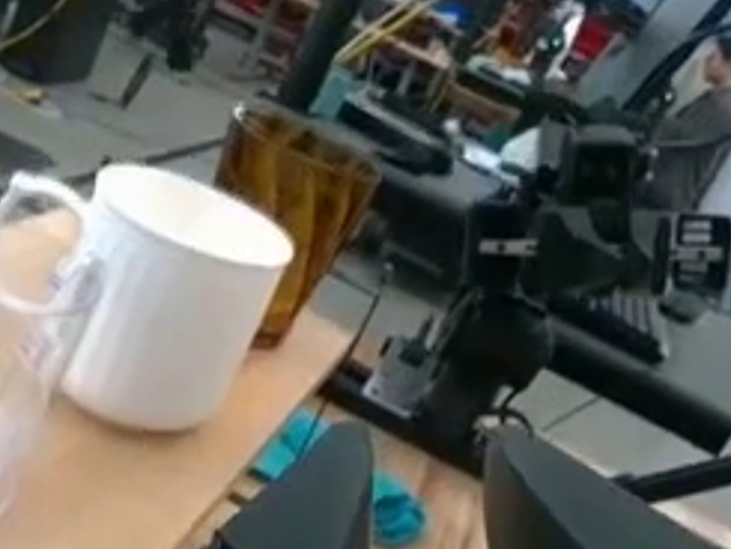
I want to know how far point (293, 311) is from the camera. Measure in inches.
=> Approximately 22.3 in.
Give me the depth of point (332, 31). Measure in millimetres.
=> 1207 mm, roughly.
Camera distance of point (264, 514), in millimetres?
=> The depth is 79 mm.
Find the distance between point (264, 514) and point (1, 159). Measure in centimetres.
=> About 278.0 cm.
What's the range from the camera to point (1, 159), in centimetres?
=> It's about 265.1 cm away.
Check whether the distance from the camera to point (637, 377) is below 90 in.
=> yes
